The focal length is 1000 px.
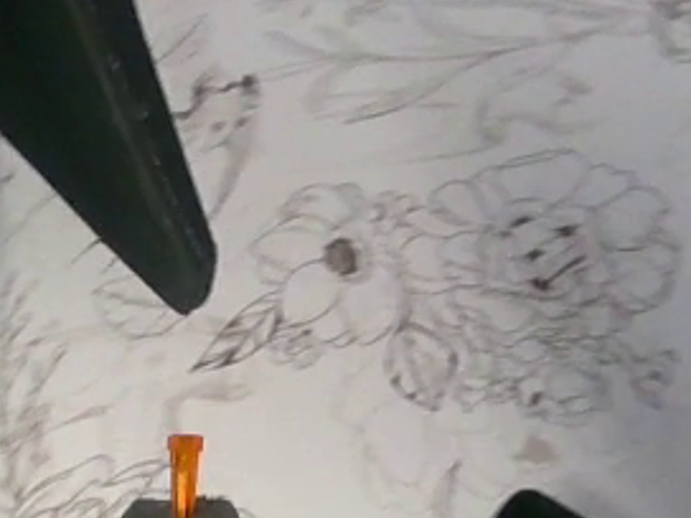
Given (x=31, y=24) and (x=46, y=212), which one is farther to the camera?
(x=46, y=212)

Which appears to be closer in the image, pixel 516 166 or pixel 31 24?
pixel 31 24

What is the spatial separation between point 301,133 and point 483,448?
20.6 centimetres

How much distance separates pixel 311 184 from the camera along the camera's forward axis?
0.484m

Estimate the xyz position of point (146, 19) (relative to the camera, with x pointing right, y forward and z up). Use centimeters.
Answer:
(-12.2, 61.6, 14.4)

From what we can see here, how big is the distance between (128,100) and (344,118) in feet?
1.223

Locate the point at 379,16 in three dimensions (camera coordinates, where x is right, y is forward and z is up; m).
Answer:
(0.016, 0.558, 0.126)

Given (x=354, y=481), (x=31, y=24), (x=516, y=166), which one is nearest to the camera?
(x=31, y=24)

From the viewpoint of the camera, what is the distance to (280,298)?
43.9cm

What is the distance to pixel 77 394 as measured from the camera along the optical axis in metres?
0.428

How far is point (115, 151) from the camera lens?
0.147m

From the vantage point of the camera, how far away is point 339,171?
1.591 ft

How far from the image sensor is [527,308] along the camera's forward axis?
40.7 centimetres

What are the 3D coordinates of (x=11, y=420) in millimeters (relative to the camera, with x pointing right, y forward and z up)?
(-149, 426, -71)

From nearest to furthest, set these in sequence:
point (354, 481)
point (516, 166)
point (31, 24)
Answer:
1. point (31, 24)
2. point (354, 481)
3. point (516, 166)

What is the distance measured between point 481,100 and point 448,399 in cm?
16.9

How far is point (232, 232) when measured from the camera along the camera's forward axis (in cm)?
47.5

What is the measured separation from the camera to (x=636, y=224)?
0.424m

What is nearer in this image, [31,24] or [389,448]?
[31,24]

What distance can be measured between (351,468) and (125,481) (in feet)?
0.306

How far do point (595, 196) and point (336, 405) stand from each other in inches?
5.52

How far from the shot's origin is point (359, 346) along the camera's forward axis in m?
0.412

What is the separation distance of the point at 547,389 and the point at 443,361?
0.041 metres
